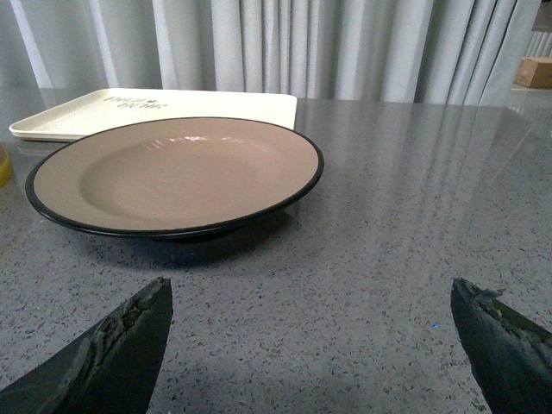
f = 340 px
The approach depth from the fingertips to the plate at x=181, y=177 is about 21.6 centimetres.
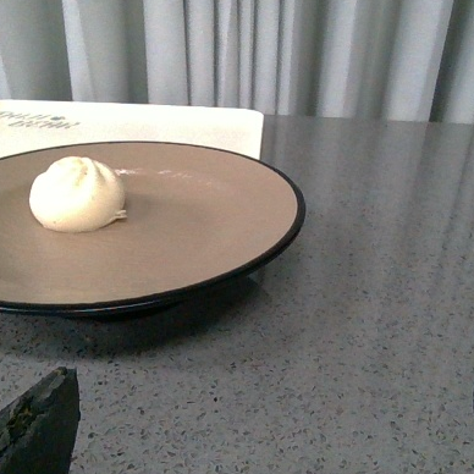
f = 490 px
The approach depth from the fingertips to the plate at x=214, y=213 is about 22.5 centimetres.
